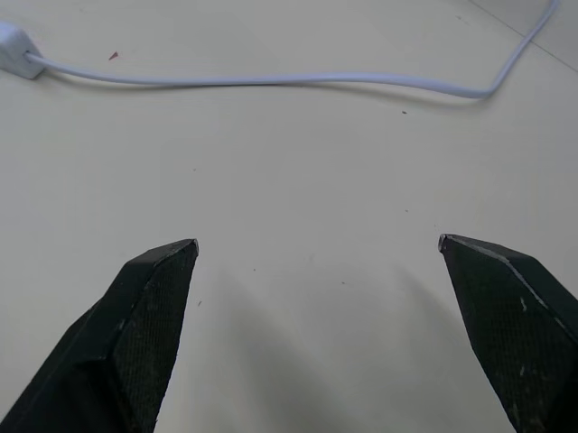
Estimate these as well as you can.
the spot at 463,100 vs the spot at 367,328, which is further away
Format: JSON
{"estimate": "spot at 463,100"}
For this photo, is the spot at 490,291 or the spot at 527,41 closer to the camera? Format: JSON
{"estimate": "spot at 490,291"}
How far into the scene is the spot at 377,351, counting from the camera? Use cm. Format: JSON
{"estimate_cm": 12.0}
camera to the spot at 336,405 distance pls
Use cm. Format: JSON
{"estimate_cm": 11.4}
